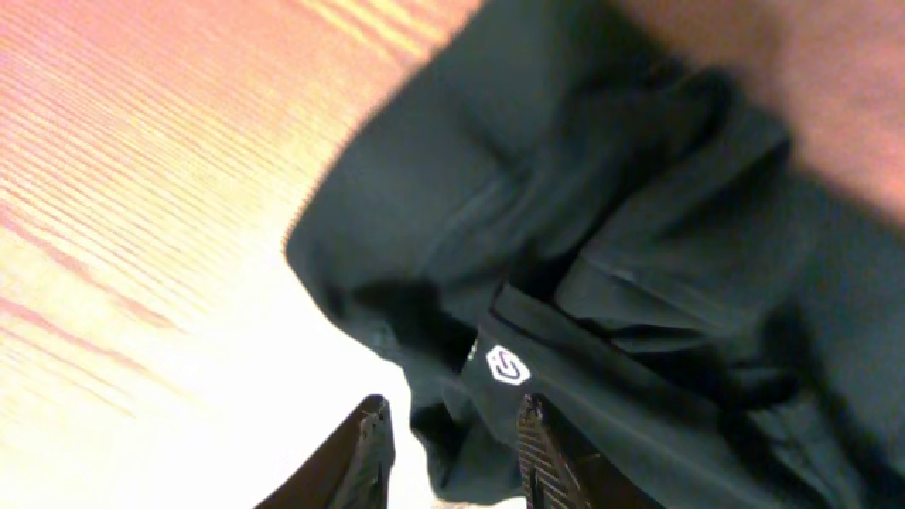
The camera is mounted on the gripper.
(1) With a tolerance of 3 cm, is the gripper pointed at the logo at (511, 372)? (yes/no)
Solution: no
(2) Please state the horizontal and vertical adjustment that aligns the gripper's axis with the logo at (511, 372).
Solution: right by 2.3 cm, then down by 5.5 cm
